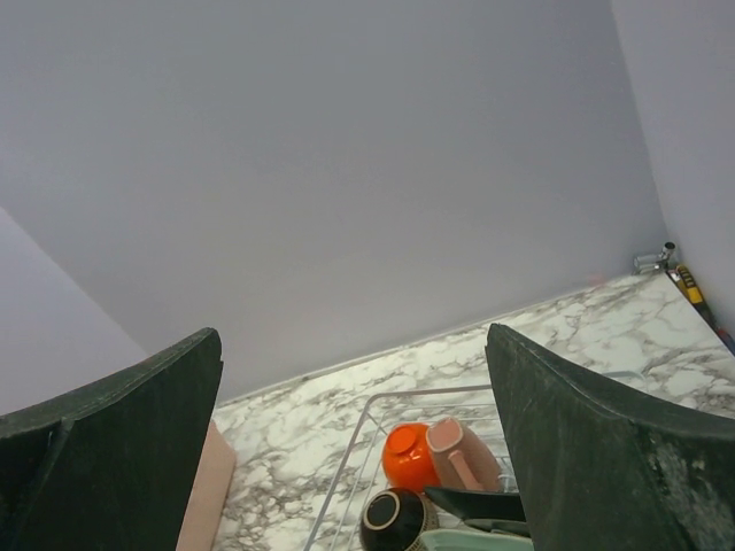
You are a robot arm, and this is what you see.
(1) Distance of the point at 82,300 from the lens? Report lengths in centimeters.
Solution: About 106.7 cm
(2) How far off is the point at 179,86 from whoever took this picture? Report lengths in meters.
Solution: About 0.801 m
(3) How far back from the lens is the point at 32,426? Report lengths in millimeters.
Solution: About 72 mm
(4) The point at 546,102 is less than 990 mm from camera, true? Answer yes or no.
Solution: Yes
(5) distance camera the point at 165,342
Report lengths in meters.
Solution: About 1.145 m
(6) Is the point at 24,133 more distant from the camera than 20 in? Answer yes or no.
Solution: Yes
